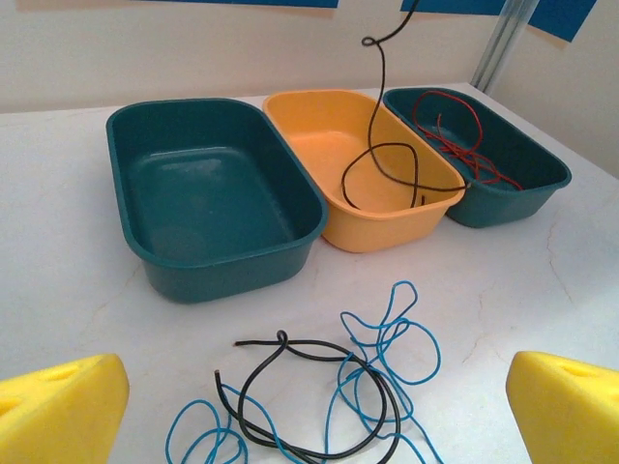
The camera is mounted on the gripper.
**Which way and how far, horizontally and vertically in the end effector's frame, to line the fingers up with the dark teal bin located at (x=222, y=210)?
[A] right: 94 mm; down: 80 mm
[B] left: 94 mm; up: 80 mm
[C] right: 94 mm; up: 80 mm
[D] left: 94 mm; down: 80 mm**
D

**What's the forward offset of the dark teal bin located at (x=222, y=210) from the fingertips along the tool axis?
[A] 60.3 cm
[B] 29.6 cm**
B

